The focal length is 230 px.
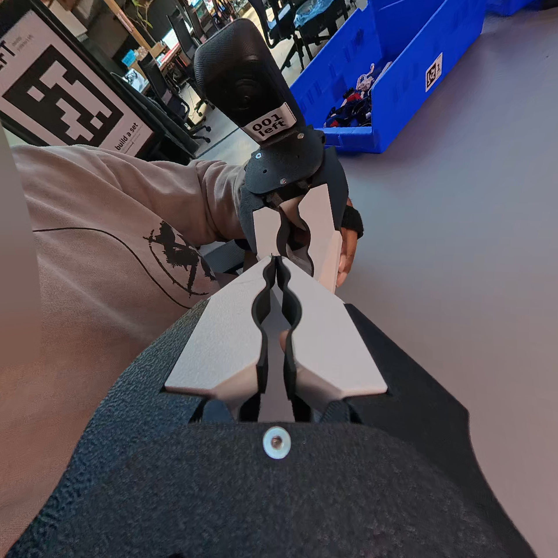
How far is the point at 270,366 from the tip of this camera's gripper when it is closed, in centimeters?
19.4

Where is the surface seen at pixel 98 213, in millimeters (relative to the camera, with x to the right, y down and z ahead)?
(-212, -77, 275)

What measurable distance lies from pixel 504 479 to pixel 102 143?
862mm

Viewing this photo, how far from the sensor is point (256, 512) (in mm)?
41

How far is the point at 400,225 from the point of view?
0.974 ft

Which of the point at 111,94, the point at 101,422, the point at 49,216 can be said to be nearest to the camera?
the point at 101,422

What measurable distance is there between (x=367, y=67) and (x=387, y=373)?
2.160ft

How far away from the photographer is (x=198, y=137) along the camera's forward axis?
10.674 ft

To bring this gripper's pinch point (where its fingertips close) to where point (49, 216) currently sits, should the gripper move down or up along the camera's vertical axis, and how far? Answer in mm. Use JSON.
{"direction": "up", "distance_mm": 48}

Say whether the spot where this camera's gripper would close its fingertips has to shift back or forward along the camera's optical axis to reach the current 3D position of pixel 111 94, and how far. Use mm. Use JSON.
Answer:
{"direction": "forward", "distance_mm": 415}

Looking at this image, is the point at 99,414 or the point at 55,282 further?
the point at 55,282

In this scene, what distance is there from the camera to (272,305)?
345 mm

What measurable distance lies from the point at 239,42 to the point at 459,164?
30.1cm

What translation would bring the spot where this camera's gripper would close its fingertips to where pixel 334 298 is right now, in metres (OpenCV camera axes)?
(0.023, 0.022, -0.055)

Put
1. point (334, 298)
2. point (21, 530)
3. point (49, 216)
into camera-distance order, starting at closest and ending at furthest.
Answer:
point (334, 298), point (21, 530), point (49, 216)

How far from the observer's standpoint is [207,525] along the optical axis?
0.129 ft

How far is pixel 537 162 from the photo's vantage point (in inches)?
9.73

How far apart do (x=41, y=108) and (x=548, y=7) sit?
896 millimetres

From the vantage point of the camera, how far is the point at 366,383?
0.215ft

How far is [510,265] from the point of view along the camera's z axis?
0.713ft

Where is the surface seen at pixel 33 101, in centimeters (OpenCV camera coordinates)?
(-50.3, -36.4, 48.0)

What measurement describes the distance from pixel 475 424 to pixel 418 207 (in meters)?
0.234

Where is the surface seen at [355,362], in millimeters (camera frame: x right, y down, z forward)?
(23, 25, 71)

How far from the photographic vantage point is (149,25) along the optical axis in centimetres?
463.9

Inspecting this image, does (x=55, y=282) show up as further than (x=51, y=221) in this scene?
No

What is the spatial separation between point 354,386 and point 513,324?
221 mm

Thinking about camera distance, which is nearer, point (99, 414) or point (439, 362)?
point (99, 414)
